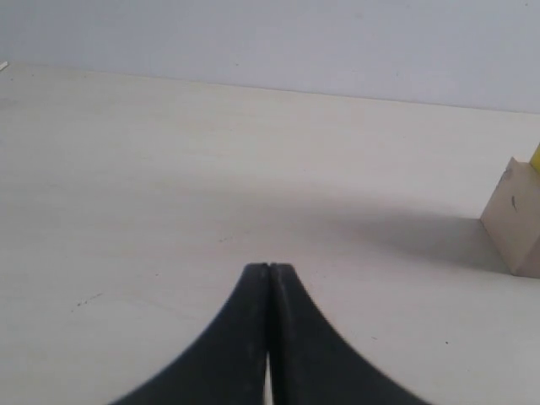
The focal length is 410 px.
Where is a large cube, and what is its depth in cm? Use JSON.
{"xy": [515, 221], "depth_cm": 38.7}
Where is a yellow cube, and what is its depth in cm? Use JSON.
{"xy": [535, 158], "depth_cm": 38.4}
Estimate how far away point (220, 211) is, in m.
0.414
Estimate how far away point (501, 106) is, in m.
0.693
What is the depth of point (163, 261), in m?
0.353
